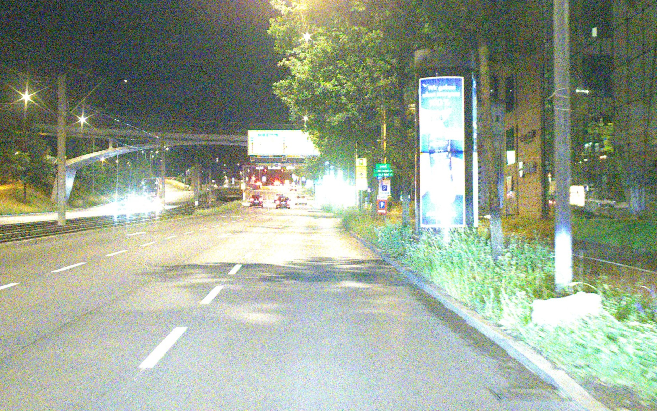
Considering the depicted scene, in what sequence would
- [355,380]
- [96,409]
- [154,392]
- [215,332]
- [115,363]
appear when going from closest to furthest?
[96,409], [154,392], [355,380], [115,363], [215,332]

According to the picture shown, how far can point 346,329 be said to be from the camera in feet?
43.2

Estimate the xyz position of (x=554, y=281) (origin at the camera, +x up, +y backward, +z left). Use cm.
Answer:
(-110, -1609, -313)

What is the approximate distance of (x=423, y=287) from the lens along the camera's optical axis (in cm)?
1929

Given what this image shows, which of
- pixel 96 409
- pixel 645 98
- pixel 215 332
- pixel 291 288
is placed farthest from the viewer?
pixel 645 98

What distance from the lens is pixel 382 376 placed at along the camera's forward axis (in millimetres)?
9793

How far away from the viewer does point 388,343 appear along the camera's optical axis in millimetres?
11910

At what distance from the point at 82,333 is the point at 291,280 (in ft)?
26.7

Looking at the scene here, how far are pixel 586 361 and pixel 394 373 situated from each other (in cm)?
160

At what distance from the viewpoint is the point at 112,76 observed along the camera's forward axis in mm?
56168

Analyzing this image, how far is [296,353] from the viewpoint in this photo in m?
11.2

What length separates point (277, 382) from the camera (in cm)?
936

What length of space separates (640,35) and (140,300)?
57.7m

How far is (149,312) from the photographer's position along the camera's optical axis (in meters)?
14.5

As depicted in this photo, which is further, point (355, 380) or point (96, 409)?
point (355, 380)

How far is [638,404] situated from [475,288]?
787 cm

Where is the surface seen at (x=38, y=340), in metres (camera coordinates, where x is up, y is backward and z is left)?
(-1.37, -11.66, 2.86)

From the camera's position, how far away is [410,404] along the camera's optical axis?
27.9ft

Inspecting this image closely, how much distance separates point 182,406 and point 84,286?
406 inches

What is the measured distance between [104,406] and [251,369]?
2052 mm

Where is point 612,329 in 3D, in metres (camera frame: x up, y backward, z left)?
(-1.09, -10.03, -2.45)

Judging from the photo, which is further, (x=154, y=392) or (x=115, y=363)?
(x=115, y=363)

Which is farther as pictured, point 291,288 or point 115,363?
point 291,288
